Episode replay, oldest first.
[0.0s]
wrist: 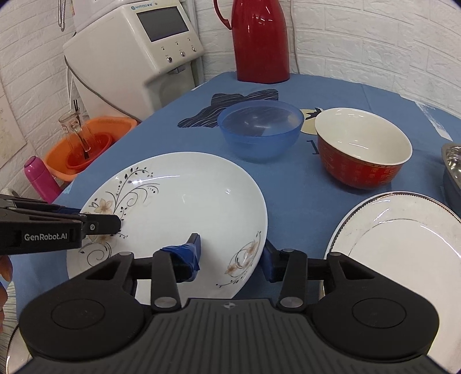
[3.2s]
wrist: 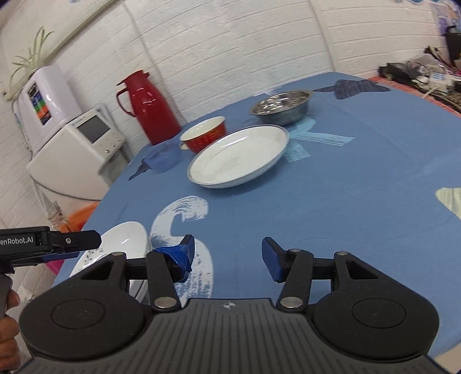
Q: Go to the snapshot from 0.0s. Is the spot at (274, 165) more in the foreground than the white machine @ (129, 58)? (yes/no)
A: Yes
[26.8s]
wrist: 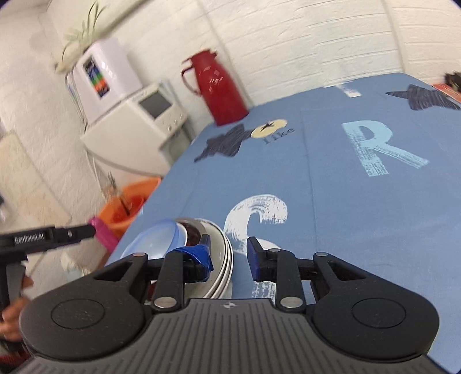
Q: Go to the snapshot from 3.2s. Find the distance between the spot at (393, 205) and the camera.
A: About 0.178 m
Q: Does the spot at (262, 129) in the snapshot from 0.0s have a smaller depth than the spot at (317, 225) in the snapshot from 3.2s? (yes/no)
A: No
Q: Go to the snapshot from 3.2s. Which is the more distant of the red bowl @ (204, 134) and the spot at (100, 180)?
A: The spot at (100, 180)
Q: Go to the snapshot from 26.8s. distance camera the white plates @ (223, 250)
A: About 0.247 m
